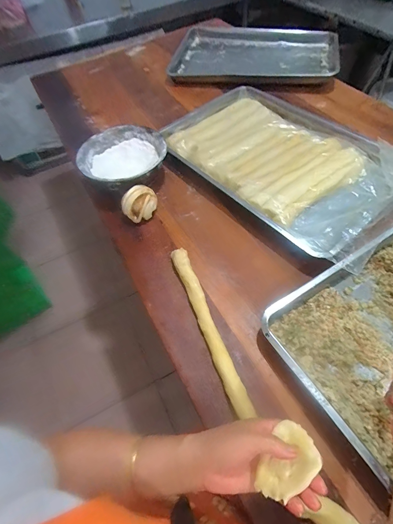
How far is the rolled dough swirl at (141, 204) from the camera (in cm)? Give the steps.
Edge pixels: (139, 184), (139, 223)
Physical size ≈ 9.2 cm
Apparent size = 223 - 184 = 39 px
Focal length ≈ 280 px
Distance from the camera = focal length × physical size / apparent size = 280 × 9.2 / 39 = 66.1 cm
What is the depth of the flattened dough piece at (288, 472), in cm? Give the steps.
Edge pixels: (299, 424), (266, 497)
Physical size ≈ 9.1 cm
Apparent size = √((299 - 266)² + (497 - 424)²) = 80 px
Distance from the camera = focal length × physical size / apparent size = 280 × 9.1 / 80 = 31.9 cm
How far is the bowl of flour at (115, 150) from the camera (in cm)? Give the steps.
Edge pixels: (76, 166), (165, 141)
Physical size ≈ 24.7 cm
Apparent size = √((165 - 76)² + (166 - 141)²) = 92 px
Distance from the camera = focal length × physical size / apparent size = 280 × 24.7 / 92 = 75.2 cm
